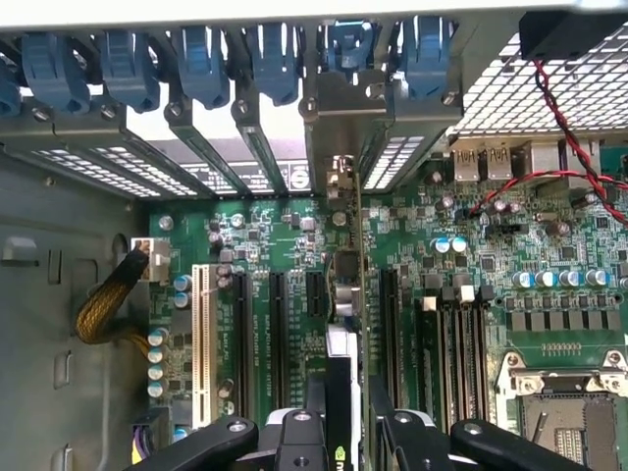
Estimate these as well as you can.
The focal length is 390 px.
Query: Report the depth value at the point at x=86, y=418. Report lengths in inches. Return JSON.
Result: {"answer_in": 6.8}
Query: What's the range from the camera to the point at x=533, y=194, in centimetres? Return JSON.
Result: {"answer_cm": 22.0}
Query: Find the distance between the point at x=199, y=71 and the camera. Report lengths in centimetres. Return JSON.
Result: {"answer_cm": 10.1}
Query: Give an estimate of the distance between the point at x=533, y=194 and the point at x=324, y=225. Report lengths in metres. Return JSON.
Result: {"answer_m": 0.121}
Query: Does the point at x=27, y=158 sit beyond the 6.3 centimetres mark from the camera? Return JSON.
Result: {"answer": true}
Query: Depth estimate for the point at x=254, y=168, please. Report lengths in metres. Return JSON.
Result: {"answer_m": 0.170}
